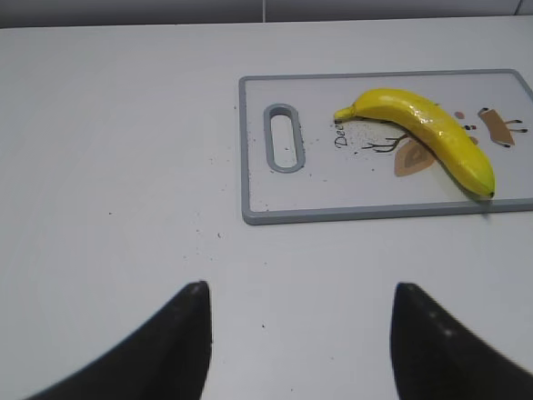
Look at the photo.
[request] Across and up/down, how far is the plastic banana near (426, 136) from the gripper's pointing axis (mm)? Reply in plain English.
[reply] The sideways and vertical offset from the gripper's axis to the plastic banana near (426, 136) is 137 mm right and 38 mm down.
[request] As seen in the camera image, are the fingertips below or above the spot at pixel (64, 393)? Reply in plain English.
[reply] The fingertips appear above the spot at pixel (64, 393) in the camera image.
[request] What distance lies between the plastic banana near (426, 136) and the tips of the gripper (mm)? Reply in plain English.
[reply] The plastic banana near (426, 136) lies roughly 389 mm from the fingertips.
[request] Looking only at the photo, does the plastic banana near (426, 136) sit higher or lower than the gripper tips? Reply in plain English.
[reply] In the photo, the plastic banana near (426, 136) appears higher than the gripper tips.
